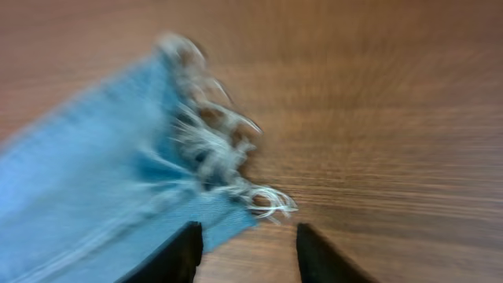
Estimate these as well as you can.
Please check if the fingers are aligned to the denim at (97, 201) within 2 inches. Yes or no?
no
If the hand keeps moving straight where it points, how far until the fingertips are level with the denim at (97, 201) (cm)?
The denim at (97, 201) lies ahead of the gripper tips, along the gripper axis, by 7.6 centimeters.
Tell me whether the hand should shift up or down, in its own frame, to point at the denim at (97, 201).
To aim directly at the denim at (97, 201), the end effector must shift, in its own frame, down.
